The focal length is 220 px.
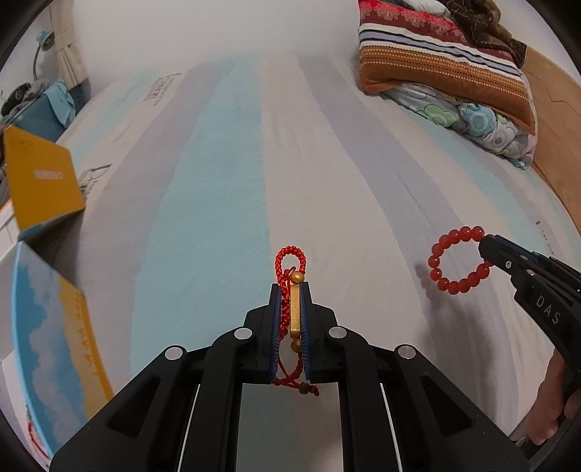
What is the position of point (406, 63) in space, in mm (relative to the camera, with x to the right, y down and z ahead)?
(352, -526, 444)

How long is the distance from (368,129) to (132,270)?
0.504m

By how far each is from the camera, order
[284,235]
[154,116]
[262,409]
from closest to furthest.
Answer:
[262,409] → [284,235] → [154,116]

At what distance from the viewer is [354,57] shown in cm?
76.9

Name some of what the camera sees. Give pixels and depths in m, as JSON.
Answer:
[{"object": "bed", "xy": [225, 174], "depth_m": 0.308}]

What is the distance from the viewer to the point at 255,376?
63 millimetres

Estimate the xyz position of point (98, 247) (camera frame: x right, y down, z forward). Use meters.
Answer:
(-0.258, 0.012, 0.220)

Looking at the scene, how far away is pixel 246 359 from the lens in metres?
0.068

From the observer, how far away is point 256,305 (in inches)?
7.71

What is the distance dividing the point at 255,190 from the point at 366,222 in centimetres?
14.8

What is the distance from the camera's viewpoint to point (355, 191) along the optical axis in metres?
0.298

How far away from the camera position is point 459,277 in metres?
0.221

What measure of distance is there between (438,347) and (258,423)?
18.7 centimetres

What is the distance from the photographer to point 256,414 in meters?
0.139

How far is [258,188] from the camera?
0.957 feet

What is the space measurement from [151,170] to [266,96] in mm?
368

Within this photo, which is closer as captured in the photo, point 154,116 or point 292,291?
point 292,291

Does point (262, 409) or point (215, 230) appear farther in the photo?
point (215, 230)
